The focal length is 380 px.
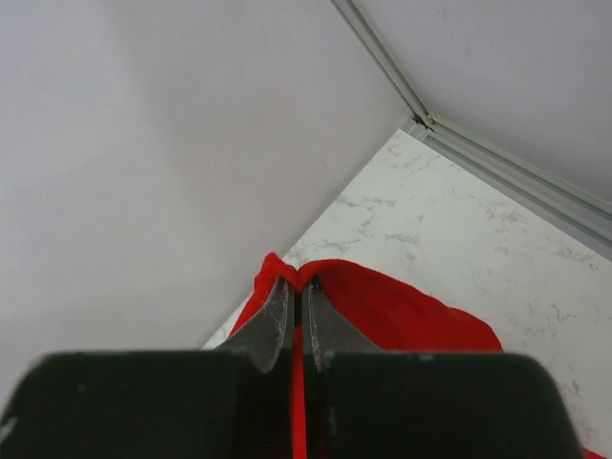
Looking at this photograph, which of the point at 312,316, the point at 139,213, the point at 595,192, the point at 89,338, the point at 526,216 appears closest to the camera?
the point at 312,316

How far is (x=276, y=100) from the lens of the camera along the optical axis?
2.151 feet

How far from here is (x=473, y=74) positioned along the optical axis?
49.4 cm

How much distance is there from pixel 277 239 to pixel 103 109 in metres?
0.425

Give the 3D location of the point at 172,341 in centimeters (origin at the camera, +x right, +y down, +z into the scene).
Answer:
(-31.2, 26.4, 88.1)

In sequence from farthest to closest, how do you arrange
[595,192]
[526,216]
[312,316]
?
[526,216], [595,192], [312,316]

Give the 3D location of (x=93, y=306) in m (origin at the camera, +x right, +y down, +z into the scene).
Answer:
(-0.418, 0.151, 0.733)

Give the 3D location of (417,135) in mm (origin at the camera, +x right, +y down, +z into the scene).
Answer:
(232, -195, 764)

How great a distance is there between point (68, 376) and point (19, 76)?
24.19 inches

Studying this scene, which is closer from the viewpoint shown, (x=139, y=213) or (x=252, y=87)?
(x=252, y=87)

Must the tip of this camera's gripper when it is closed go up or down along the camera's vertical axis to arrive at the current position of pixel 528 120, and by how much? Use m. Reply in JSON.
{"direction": "up", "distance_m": 0.166}

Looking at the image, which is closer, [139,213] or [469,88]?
[469,88]

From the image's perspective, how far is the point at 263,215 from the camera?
0.784 m

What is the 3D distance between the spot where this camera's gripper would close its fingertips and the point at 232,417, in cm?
11.4

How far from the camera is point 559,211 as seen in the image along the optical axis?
53.3 centimetres

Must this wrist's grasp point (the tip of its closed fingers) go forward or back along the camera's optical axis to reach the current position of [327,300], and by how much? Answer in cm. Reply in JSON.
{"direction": "back", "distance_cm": 3.7}

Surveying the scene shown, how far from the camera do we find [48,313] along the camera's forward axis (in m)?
0.698

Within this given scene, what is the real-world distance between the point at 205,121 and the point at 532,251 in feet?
1.788

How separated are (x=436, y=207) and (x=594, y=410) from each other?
1.169 feet

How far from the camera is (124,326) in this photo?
0.796m

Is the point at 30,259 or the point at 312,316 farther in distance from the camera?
the point at 30,259

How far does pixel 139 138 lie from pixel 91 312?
0.379m

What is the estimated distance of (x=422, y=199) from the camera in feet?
2.259

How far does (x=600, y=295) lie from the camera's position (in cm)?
46.6

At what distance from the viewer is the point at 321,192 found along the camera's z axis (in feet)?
2.677

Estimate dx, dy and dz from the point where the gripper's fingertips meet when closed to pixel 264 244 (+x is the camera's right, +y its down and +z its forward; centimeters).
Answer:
(-8.6, 1.0, 68.1)

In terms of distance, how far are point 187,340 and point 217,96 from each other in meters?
0.585
